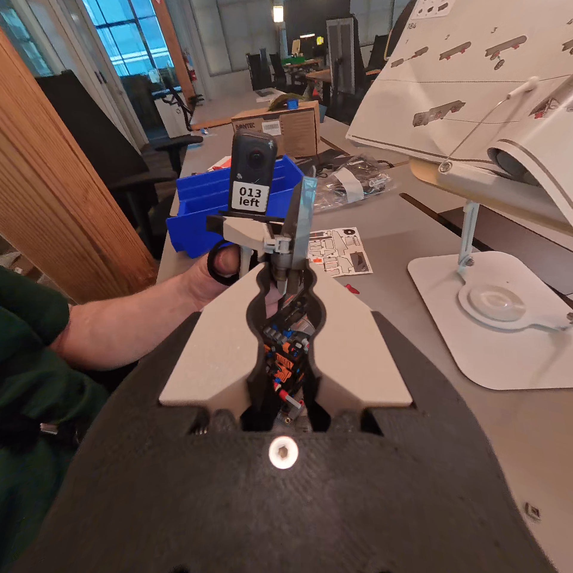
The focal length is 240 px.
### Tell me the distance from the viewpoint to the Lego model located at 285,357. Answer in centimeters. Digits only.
28.9

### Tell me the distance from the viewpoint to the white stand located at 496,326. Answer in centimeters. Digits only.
30.4

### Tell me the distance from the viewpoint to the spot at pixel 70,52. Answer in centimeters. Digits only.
323.0

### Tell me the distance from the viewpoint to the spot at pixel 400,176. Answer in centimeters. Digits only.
65.7

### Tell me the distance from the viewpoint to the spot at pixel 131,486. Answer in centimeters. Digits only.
4.5

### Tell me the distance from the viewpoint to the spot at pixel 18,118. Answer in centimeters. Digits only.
41.9

